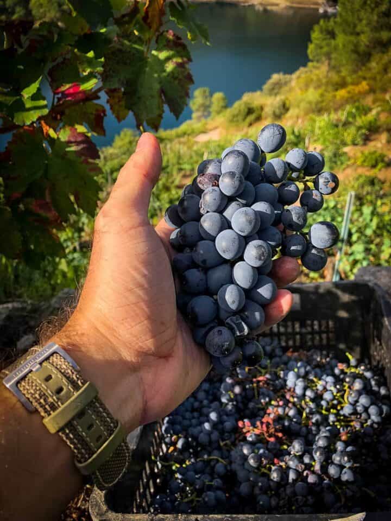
From where the picture was taken, the green vine leaf at (151, 77) is about 53.7 centimetres away.
To fit around the green vine leaf at (151, 77), the fingers should spread 8.0 centimetres.
